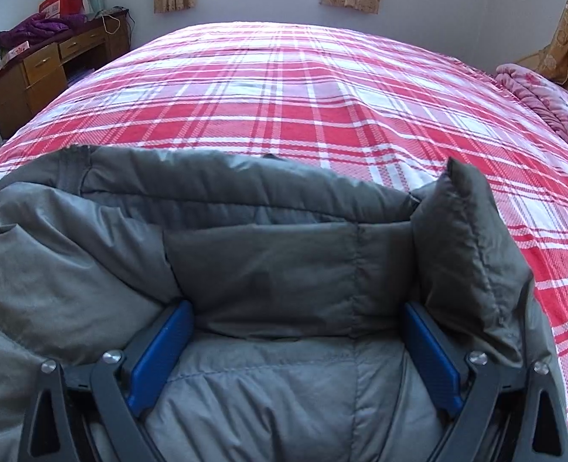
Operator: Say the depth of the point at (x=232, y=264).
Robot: 10.0 cm
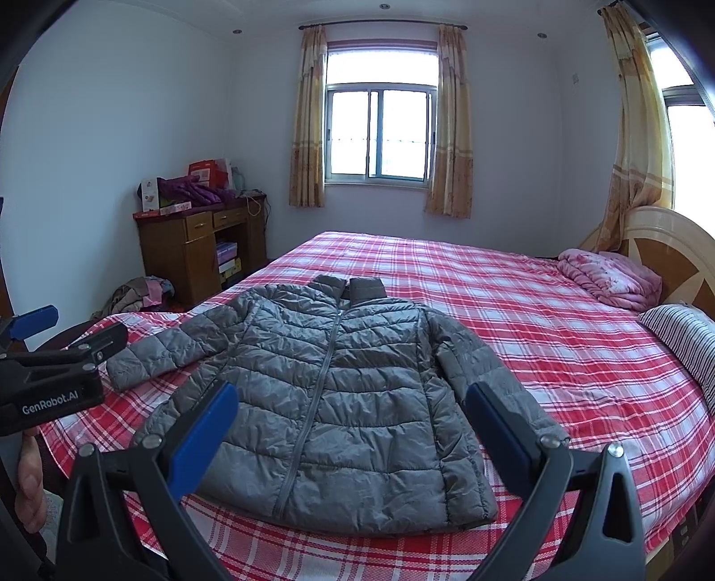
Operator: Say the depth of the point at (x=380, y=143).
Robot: 212.3 cm
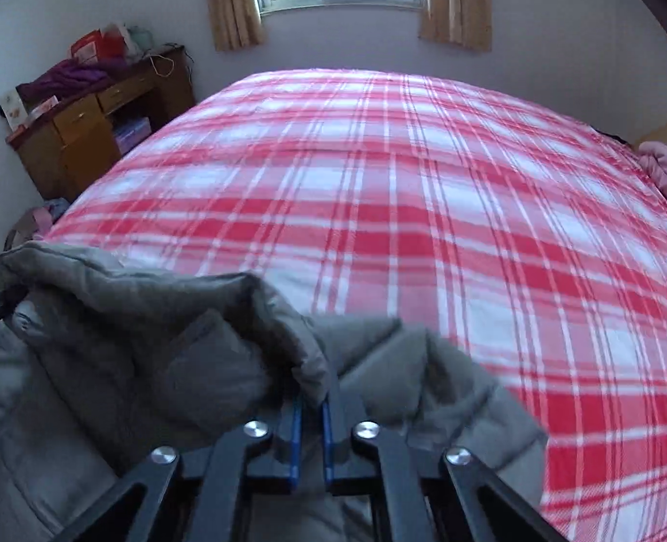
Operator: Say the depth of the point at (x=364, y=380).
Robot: 14.3 cm
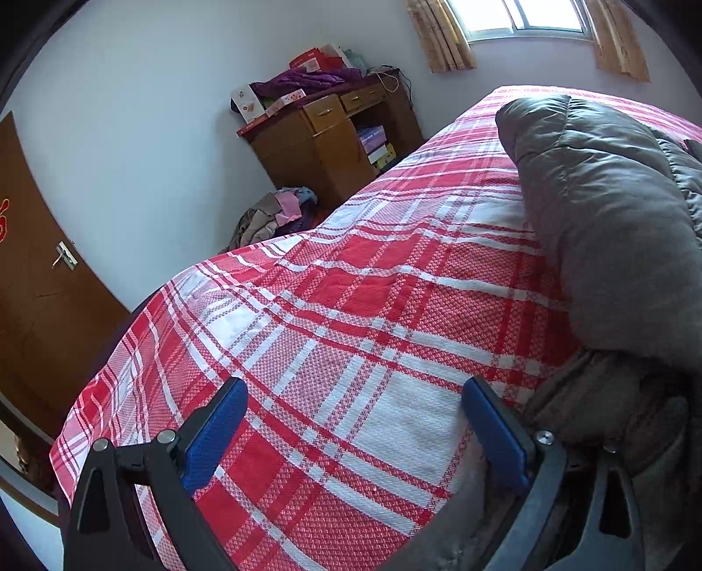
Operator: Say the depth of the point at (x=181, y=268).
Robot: 131.3 cm
